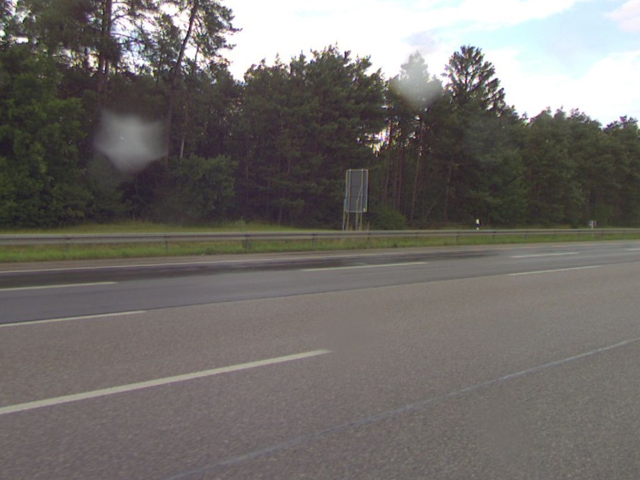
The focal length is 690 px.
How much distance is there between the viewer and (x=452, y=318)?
10.4m

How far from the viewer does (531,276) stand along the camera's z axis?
18.2 m

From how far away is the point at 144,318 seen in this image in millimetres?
9347

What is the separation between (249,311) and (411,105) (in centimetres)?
5032

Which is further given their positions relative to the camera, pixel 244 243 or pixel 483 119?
pixel 483 119

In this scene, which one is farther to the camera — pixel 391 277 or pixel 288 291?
pixel 391 277

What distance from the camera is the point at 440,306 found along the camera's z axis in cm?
1176

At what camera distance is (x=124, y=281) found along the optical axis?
1395 centimetres

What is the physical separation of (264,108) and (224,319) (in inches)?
1478

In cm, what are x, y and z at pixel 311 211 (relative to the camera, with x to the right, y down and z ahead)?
(-69, -201, 5055)

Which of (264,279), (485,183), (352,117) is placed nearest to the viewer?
(264,279)

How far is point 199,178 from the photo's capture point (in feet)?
131

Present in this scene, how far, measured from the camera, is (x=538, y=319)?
10615 mm

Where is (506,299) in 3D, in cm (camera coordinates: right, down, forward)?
(322, 100, 1291)

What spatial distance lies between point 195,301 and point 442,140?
52.1 meters

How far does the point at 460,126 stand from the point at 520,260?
139ft

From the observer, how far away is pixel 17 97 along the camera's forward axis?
30744 mm

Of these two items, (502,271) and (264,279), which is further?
(502,271)

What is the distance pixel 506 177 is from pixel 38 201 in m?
45.8

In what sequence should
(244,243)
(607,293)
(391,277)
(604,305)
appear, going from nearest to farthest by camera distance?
(604,305) < (607,293) < (391,277) < (244,243)

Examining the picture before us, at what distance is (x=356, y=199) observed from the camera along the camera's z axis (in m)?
34.9

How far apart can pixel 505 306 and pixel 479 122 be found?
55470 mm

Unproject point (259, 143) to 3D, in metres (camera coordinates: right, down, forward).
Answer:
(-4.05, -6.19, 45.74)
